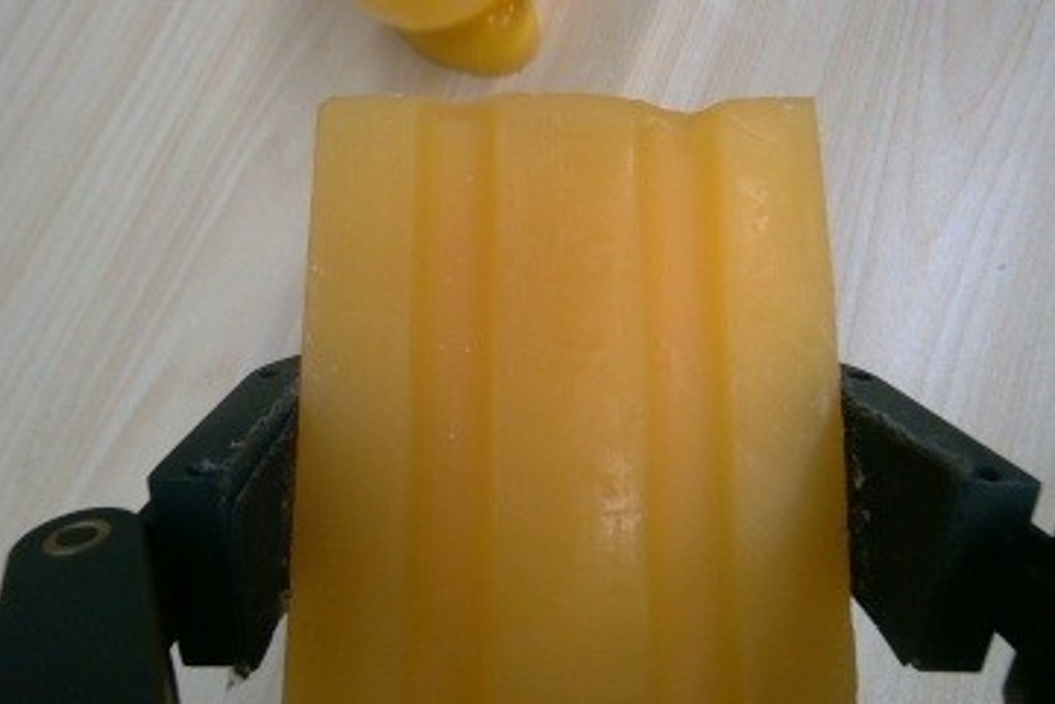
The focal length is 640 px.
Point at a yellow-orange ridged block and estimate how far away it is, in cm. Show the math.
Position in the image: (572, 535)
Edges: (303, 400), (836, 400)
Apparent span = 836 - 303 = 533 px
Real span ≈ 6.8 cm
Depth = focal length * real span / apparent span = 640 * 6.8 / 533 = 8.2 cm
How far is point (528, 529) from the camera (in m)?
0.08
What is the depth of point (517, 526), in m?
0.08
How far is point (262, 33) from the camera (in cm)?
21.1
